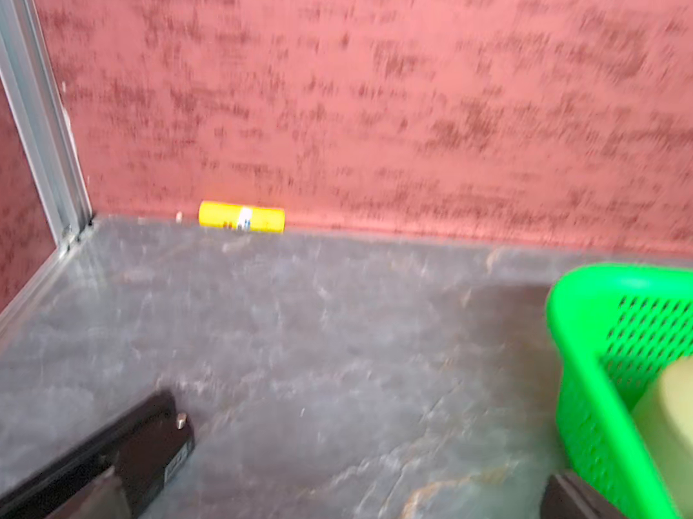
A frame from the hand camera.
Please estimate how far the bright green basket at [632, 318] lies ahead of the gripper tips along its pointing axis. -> 19.3 cm
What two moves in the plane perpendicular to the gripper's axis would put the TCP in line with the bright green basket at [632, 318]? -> 21.4 cm to the right; 9.4 cm down
